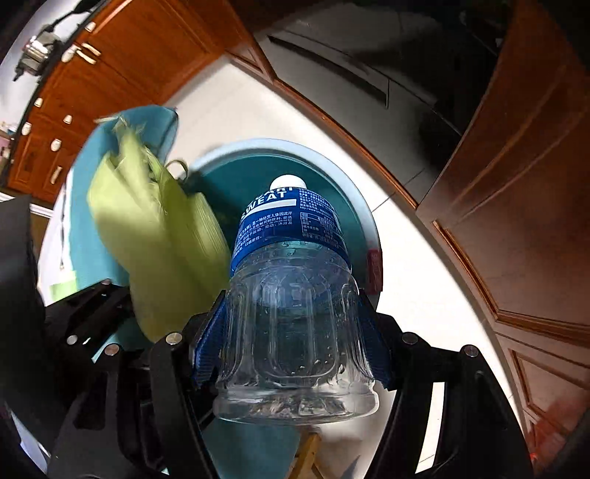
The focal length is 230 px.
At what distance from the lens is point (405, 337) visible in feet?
0.249

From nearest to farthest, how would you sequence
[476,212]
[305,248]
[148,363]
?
[148,363], [305,248], [476,212]

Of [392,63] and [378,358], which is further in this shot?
[392,63]

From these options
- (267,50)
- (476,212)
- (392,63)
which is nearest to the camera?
(392,63)

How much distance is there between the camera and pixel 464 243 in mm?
362

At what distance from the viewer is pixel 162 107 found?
15.95 inches

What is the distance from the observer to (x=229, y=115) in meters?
0.816

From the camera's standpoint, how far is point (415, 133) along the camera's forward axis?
0.284m

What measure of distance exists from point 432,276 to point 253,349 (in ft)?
1.962

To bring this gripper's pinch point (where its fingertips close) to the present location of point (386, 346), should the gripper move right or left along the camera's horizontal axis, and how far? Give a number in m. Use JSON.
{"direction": "right", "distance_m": 0.036}

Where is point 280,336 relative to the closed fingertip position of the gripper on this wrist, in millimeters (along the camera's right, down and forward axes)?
(-5, 1, -46)

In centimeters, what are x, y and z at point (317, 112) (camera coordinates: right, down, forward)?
(7.6, -35.8, 55.9)

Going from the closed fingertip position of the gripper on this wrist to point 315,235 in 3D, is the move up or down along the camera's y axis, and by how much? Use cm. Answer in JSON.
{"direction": "up", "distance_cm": 3.9}

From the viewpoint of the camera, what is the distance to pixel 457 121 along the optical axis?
0.188 m

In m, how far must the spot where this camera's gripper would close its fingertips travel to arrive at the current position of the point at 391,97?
0.319

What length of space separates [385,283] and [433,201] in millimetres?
268

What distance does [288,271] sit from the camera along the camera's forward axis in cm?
9.9

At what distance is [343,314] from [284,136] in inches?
28.98

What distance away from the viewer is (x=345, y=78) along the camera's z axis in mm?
313

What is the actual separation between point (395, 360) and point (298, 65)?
1.794 feet

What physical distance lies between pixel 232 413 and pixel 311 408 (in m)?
0.029

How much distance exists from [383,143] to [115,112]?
114.8 centimetres

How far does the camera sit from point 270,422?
6.3cm

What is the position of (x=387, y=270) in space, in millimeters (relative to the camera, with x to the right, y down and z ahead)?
(259, 79, 567)

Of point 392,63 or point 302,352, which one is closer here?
point 302,352

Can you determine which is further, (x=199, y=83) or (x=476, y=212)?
(x=199, y=83)

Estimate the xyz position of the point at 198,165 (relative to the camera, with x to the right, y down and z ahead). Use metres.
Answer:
(-0.103, -0.085, 0.231)
